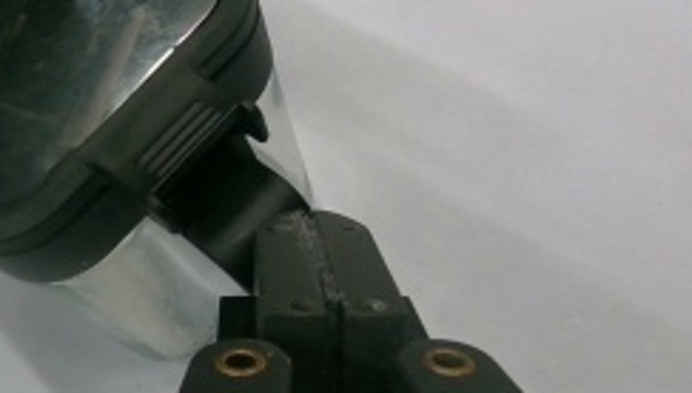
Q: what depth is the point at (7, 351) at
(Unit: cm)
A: 17.7
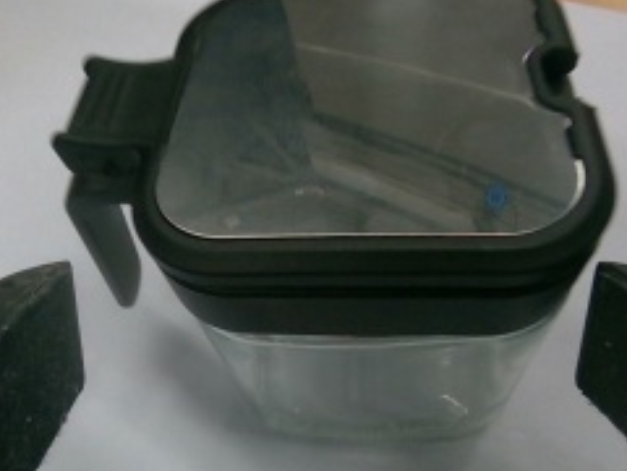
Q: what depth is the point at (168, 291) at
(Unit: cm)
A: 18.3
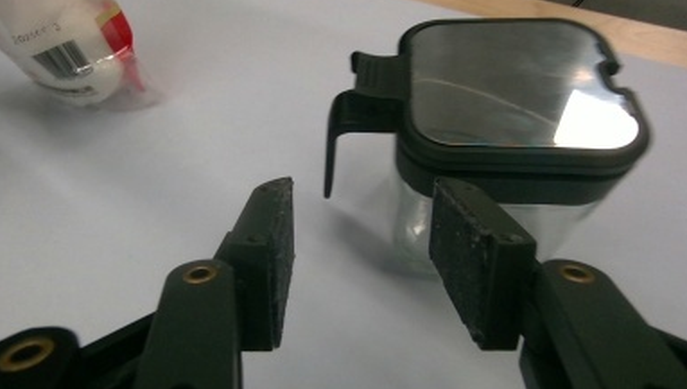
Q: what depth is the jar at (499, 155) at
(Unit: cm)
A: 11.3
